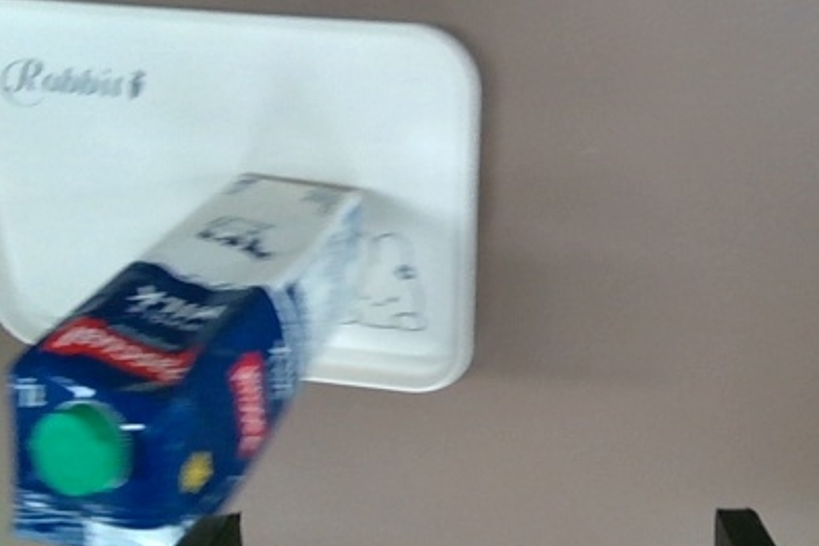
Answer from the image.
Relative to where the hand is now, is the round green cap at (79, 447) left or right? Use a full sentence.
To line up with the round green cap at (79, 447), the gripper must shift left.
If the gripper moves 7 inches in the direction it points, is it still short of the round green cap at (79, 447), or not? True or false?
false
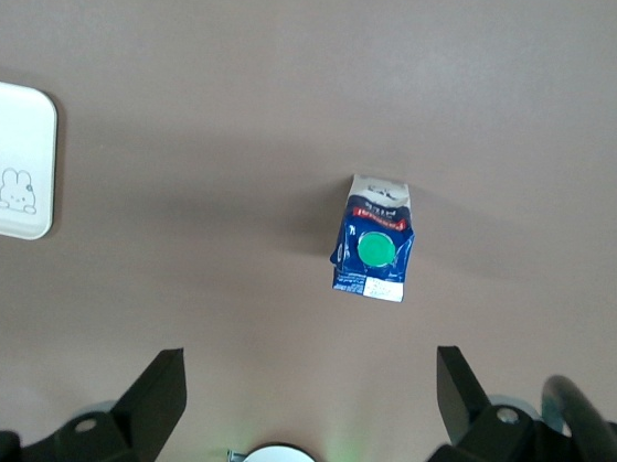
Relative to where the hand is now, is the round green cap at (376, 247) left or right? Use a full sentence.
To line up with the round green cap at (376, 247), the gripper must shift right.
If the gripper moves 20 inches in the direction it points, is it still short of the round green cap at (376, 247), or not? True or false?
false
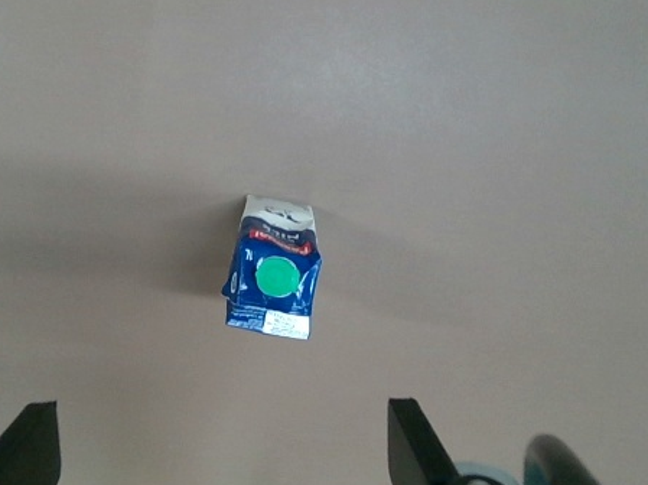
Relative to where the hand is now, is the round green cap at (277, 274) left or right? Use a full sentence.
To line up with the round green cap at (277, 274), the gripper must shift right.
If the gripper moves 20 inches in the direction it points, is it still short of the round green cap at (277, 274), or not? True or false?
false
